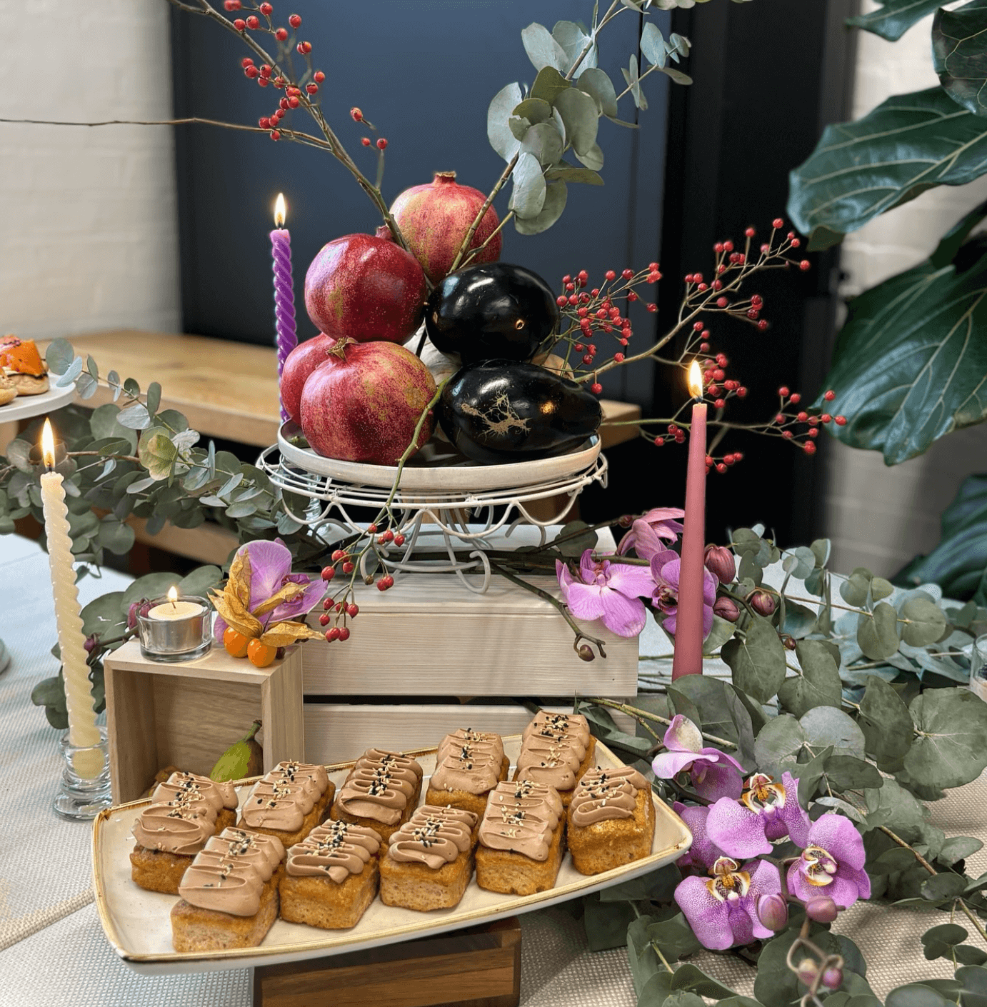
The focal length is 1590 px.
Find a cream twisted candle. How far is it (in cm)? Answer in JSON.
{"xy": [68, 616], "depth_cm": 112.6}
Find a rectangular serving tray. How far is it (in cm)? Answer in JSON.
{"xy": [298, 940], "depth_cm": 91.4}
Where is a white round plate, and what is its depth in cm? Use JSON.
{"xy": [438, 466], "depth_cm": 111.3}
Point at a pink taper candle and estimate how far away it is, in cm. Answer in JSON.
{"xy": [693, 545], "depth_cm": 105.6}
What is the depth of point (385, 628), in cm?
113.8
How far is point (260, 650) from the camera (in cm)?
106.1
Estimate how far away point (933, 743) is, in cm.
105.9
